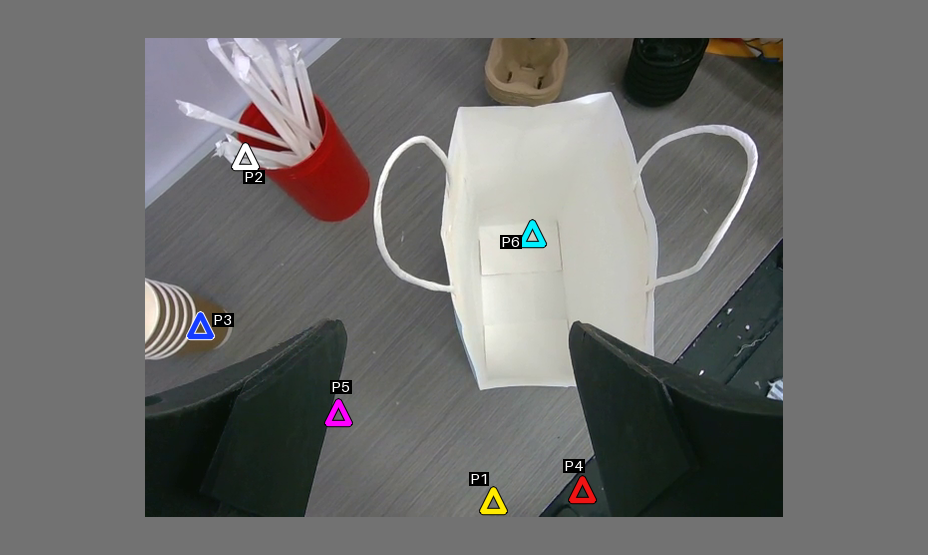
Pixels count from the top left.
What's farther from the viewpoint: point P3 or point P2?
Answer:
point P3
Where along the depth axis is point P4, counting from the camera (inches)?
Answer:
18.4 inches
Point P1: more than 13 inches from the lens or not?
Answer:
yes
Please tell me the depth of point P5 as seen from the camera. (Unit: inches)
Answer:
20.0 inches
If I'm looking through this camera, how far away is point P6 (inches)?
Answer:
21.2 inches
